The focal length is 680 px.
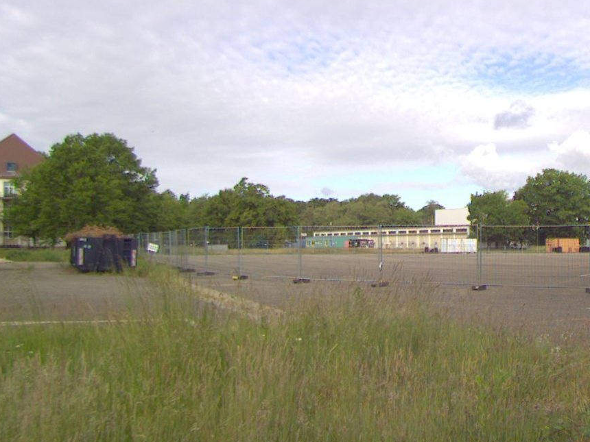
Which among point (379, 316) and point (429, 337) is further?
point (429, 337)

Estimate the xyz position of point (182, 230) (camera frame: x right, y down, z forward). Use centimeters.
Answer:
(-513, 45, 3413)

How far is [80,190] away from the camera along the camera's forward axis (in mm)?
76745

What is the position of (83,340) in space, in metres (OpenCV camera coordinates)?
(-2.07, 1.17, 7.40)

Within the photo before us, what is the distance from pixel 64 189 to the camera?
7495cm

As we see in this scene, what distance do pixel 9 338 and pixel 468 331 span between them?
14.5 ft

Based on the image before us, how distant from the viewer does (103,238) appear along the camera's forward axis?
106 ft

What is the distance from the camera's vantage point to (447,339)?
739cm

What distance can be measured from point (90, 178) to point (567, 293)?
6727 centimetres

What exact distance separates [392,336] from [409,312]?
20.0 inches

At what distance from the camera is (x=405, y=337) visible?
23.6ft

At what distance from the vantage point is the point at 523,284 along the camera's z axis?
19935mm

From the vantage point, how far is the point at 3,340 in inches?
239

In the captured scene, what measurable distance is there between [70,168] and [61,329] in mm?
74425

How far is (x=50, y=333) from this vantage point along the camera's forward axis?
7.62 m

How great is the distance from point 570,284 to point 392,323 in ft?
47.9

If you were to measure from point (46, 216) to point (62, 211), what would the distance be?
6263 mm

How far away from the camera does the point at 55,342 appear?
762 cm

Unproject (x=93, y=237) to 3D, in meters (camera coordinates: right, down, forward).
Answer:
(-8.59, 0.71, 32.20)
